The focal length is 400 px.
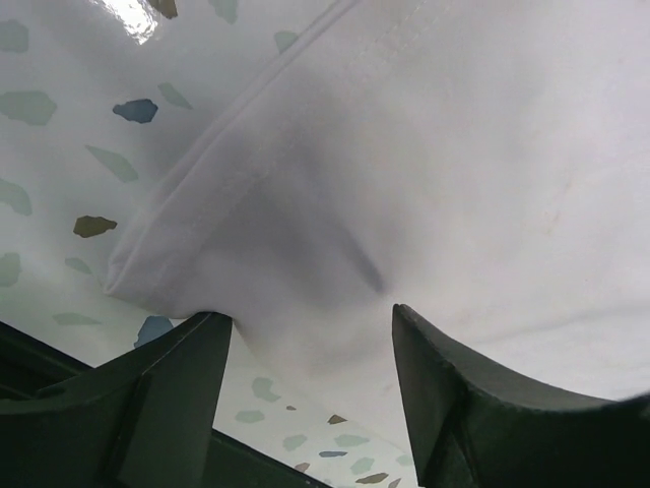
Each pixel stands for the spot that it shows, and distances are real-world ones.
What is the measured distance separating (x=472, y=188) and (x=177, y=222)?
0.333ft

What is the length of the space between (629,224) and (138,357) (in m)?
0.188

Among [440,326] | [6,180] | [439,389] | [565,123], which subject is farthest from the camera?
[440,326]

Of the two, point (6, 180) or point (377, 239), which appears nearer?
point (6, 180)

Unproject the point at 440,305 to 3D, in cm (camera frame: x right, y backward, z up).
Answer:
(4.7, -17.1, -2.5)

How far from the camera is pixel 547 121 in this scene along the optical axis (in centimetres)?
13.1

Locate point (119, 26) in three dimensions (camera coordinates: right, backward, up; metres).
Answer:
(-0.052, -0.096, 0.054)

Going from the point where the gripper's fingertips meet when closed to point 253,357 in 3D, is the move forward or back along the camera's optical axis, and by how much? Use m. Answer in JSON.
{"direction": "forward", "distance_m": 0.020}

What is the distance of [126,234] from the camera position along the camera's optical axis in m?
0.127

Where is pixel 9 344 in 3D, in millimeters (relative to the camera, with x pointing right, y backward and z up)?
(-115, -140, -34)

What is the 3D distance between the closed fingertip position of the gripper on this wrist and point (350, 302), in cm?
2.0

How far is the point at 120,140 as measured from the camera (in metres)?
0.110

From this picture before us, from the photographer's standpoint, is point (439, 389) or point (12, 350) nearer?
point (439, 389)

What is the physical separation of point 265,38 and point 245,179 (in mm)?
41

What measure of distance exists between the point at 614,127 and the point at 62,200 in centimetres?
18.2

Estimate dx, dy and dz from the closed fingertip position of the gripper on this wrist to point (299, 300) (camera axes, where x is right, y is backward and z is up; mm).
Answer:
(-5, -7, 4)

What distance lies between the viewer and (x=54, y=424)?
0.174ft

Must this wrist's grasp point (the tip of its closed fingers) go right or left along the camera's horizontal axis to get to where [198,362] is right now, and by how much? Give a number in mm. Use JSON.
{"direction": "left", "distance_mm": 29}

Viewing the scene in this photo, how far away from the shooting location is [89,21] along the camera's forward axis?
94 mm

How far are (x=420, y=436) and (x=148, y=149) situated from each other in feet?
0.360

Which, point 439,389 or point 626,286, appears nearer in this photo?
point 439,389

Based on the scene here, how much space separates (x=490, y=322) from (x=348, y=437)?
0.328 feet

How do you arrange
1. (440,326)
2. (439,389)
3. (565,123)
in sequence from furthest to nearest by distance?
(440,326), (565,123), (439,389)

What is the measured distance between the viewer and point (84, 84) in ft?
0.332

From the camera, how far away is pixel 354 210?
0.137 metres

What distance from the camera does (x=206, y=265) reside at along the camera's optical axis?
5.43 inches

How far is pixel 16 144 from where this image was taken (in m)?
0.106
